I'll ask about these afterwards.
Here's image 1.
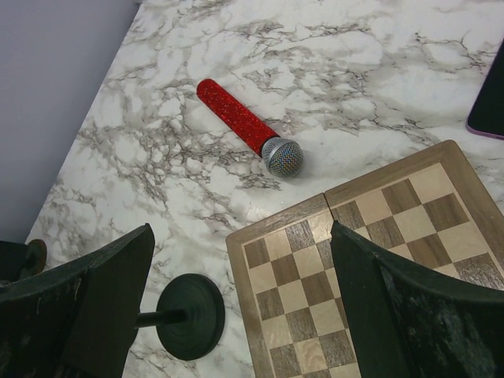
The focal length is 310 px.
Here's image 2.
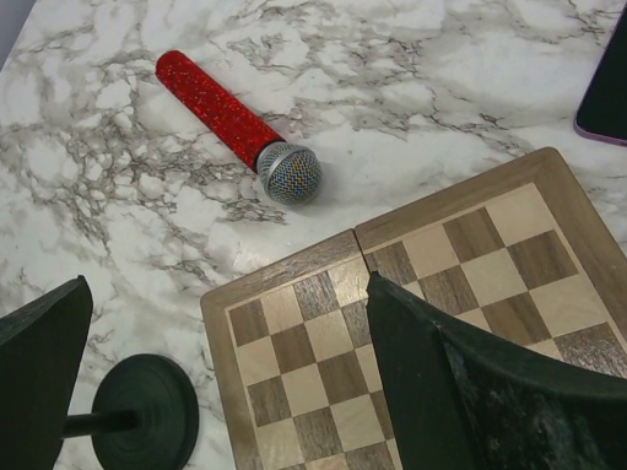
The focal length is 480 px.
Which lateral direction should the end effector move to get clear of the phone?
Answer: left
